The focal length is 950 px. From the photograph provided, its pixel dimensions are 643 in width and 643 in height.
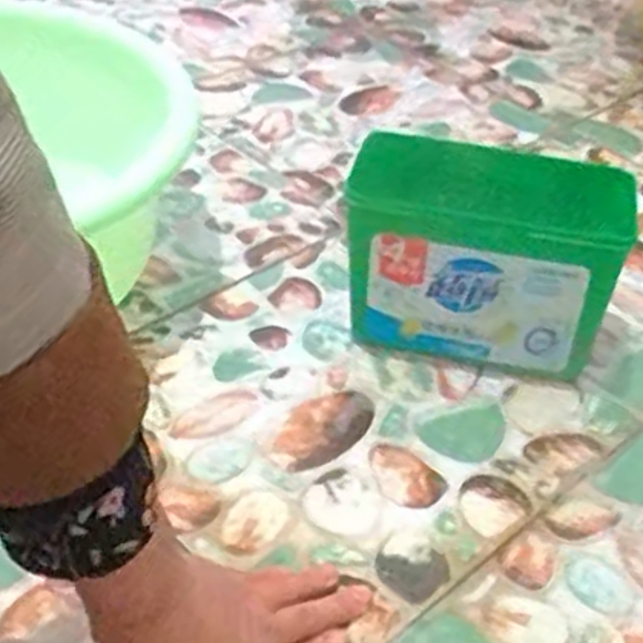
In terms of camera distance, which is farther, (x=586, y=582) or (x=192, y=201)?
(x=192, y=201)

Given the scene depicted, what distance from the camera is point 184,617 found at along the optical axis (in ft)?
1.358

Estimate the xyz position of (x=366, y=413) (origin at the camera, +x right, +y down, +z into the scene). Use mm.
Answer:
(30, 61, 629)

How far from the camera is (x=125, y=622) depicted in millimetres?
399

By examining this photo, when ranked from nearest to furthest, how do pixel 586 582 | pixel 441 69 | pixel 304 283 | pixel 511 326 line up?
pixel 586 582 < pixel 511 326 < pixel 304 283 < pixel 441 69

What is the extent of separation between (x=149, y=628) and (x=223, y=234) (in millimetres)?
443

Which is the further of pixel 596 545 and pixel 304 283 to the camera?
pixel 304 283

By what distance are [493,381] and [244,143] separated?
0.357m

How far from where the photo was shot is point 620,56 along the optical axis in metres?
1.064

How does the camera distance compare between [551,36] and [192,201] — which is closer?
[192,201]

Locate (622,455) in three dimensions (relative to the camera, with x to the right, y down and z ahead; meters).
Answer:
(0.195, 0.087, 0.605)

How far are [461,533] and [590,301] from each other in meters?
0.173

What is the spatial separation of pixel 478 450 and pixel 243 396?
0.161m

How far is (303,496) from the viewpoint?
580 millimetres

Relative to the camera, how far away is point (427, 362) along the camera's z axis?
0.668 meters

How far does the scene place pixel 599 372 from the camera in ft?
2.191

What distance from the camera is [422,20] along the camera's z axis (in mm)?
1136

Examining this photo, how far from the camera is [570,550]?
553mm

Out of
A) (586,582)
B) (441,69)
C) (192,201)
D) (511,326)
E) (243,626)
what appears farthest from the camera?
(441,69)

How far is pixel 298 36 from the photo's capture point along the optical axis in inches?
41.74

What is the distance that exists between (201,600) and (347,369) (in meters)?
0.267

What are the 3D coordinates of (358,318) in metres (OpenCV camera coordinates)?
(0.026, -0.002, 0.670)

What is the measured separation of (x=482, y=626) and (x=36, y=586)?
0.795ft
